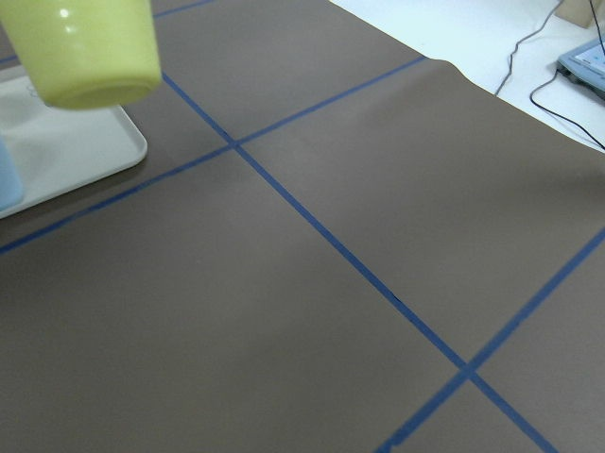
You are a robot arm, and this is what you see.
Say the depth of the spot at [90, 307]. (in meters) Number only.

0.441

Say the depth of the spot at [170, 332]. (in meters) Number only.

0.425

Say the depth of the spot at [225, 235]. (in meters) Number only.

0.504

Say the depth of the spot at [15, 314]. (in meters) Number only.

0.433

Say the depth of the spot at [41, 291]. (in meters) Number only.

0.450

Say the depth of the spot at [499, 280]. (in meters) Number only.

0.476

